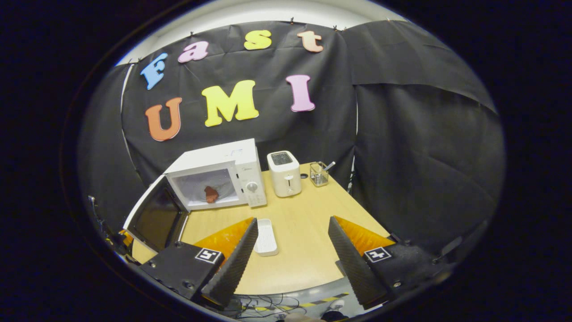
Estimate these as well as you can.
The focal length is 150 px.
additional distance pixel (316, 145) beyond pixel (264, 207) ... 42.1 centimeters.
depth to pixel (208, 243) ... 7.8 centimeters.
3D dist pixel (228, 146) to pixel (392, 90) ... 98.2 centimeters.
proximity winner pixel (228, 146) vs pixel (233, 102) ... Pixel (228, 146).
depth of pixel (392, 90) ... 53.9 centimeters.
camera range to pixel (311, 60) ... 73.4 centimeters.
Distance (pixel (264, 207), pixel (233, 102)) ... 72.2 centimeters.
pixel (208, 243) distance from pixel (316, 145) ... 98.3 centimeters.
